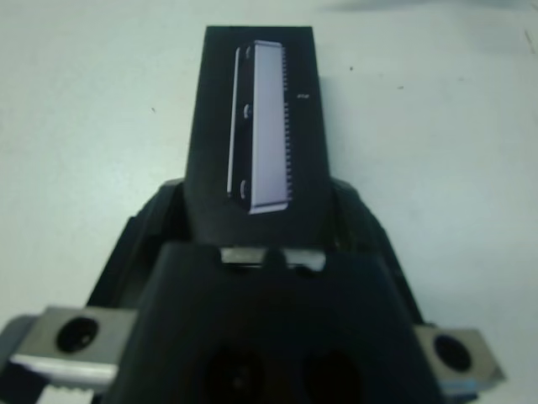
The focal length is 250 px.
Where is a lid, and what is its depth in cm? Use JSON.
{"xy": [255, 135], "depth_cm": 10.2}
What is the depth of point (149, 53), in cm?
17.6
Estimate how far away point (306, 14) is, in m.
0.17
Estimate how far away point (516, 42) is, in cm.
15.3
